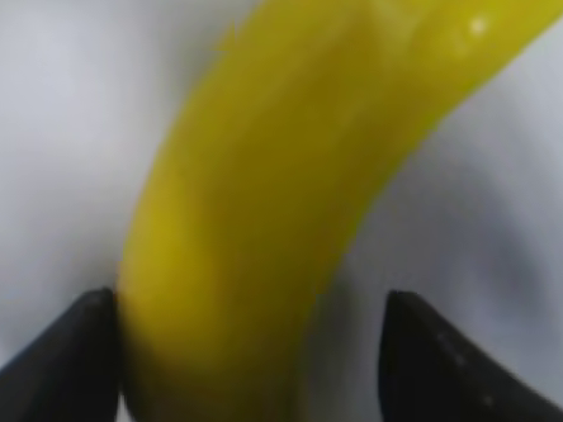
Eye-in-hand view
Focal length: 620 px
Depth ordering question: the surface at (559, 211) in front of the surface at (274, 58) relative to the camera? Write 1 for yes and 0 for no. 0
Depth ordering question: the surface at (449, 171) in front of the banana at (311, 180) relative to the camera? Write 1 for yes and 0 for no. 0
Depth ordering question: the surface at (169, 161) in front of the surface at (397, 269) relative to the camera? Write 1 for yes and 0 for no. 1
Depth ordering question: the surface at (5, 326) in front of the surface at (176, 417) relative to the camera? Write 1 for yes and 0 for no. 0
